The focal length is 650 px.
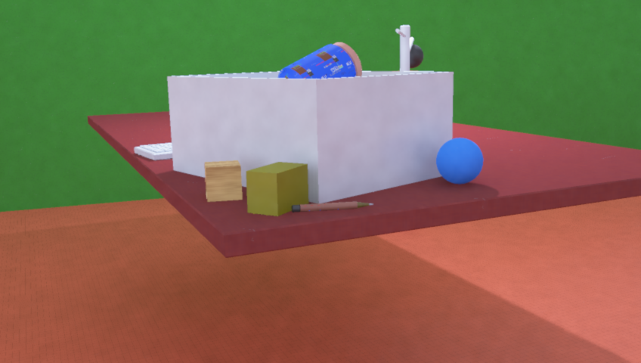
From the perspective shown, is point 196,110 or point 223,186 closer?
point 223,186

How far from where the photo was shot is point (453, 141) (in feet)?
3.24

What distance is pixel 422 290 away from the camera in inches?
88.52

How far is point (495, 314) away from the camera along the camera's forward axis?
6.655ft

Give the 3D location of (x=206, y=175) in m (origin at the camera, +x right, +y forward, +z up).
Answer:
(-0.161, 0.915, 0.009)

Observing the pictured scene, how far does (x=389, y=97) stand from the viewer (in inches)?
37.95

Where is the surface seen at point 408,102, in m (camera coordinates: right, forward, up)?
(0.135, 0.994, 0.121)

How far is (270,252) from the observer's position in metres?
2.71

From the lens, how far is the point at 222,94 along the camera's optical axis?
1.03m

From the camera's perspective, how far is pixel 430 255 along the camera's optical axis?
262.2cm

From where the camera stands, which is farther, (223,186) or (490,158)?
(490,158)

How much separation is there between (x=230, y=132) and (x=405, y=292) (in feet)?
4.45

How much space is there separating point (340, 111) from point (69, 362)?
1.27 metres

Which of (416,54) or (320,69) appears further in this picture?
(416,54)

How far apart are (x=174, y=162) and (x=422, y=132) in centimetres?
45.6

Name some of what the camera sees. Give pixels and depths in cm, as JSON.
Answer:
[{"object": "block", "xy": [223, 181], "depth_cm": 92.2}, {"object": "ball", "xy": [459, 160], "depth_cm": 96.9}, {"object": "pen", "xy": [328, 206], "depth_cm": 85.1}]

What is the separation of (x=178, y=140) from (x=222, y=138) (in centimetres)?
14.5

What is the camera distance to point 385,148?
972 millimetres
